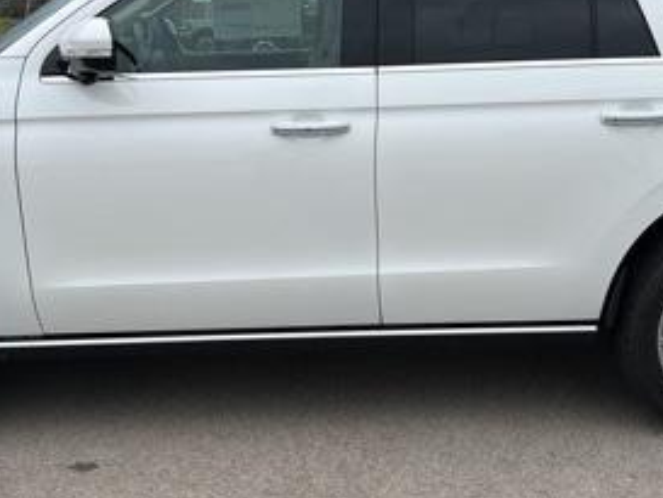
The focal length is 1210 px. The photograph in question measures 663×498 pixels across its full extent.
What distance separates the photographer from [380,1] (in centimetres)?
424

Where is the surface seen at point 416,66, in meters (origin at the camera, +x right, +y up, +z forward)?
(0.30, 0.64, 4.20)

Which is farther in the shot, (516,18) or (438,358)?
(438,358)

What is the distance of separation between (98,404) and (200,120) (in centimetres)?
134

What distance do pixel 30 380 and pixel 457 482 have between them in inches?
79.4

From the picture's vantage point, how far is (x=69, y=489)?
401cm

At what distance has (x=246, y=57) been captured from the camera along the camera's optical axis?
4.20 metres

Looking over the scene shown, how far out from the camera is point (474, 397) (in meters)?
4.88

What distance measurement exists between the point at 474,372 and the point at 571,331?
0.87 metres

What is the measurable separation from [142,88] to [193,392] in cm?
139

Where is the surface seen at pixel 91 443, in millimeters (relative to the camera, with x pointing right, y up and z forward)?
(-868, -699, 4401)

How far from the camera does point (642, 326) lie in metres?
4.33

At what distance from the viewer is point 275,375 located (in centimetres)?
515

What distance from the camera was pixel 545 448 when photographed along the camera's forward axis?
4336mm

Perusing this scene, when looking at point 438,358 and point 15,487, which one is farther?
point 438,358

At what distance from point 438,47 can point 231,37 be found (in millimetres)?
725

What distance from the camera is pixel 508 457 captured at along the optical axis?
14.0 feet

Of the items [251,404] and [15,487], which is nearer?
[15,487]

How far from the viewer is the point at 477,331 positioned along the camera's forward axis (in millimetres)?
4361

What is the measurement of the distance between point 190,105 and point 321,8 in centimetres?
59

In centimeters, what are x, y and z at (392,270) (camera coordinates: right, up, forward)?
(21, -8, 426)
